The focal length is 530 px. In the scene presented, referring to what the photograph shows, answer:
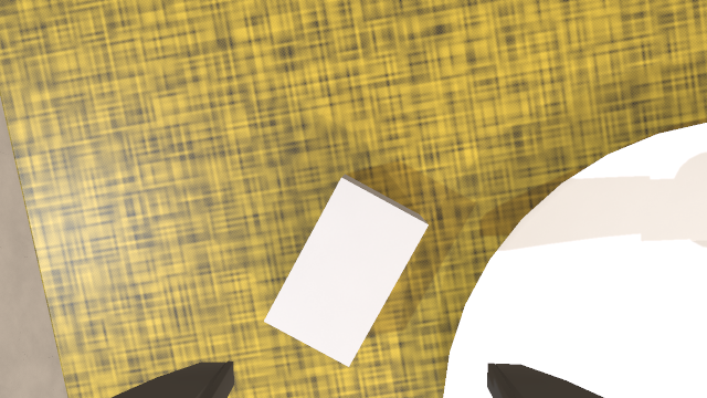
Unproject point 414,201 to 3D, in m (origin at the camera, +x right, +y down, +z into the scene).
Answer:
(0.029, 0.001, 0.251)

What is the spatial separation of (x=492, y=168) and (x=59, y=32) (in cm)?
21.3

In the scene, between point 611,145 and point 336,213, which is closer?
point 336,213

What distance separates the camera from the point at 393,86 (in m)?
0.246

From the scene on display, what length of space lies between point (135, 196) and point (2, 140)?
2.213 feet

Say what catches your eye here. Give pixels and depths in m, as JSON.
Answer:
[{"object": "block", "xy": [346, 270], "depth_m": 0.219}]

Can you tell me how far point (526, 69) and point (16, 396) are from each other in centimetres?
79.2

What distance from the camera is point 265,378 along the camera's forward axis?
0.260m

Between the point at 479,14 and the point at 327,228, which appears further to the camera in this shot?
the point at 479,14

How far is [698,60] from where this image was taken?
24.2 cm

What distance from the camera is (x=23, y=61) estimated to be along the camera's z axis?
0.819ft

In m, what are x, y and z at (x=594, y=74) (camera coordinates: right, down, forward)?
(0.111, -0.057, 0.244)

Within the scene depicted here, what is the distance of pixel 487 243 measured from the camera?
25.2cm

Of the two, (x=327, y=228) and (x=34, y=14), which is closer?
(x=327, y=228)

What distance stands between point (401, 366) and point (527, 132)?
0.418 feet

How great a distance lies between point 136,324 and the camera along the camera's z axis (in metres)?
0.260

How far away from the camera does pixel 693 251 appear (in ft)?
0.805

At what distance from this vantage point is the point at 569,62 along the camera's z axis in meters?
0.243
